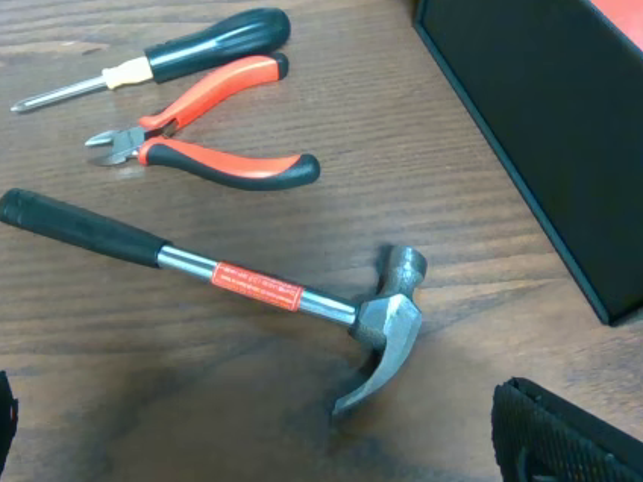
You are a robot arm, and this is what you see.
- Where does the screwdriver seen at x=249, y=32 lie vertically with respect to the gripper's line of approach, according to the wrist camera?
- Jog 2.0 inches up.
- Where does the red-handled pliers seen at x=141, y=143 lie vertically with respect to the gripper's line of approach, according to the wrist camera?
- Jog 0.3 inches up.
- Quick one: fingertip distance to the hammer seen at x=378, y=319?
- Looks like 3.5 inches.
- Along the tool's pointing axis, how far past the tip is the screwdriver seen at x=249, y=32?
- 7.8 inches from the fingertips.
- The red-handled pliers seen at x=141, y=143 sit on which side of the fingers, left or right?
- Left for the red-handled pliers seen at x=141, y=143.
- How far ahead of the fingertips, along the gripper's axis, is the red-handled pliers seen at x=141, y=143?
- 6.0 inches forward.
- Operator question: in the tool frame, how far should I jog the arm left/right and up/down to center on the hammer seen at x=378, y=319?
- Go 1.7 inches right and 1.3 inches down.
